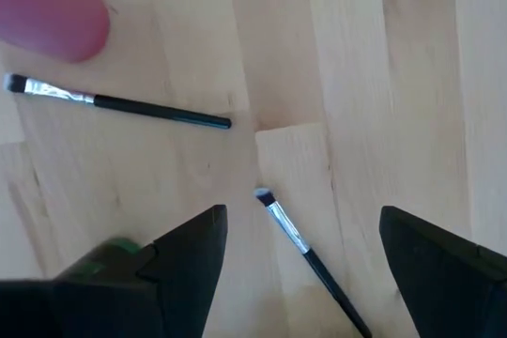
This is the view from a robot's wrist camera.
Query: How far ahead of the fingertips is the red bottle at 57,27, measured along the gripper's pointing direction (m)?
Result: Approx. 0.061 m.
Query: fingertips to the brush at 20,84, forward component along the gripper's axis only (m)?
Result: Approx. 0.090 m.
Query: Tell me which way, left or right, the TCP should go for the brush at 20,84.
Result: Left, no doubt.
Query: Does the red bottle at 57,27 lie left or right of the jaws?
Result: left
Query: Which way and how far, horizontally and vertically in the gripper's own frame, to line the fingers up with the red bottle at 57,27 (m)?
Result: Go 0.115 m left and 0.067 m up.
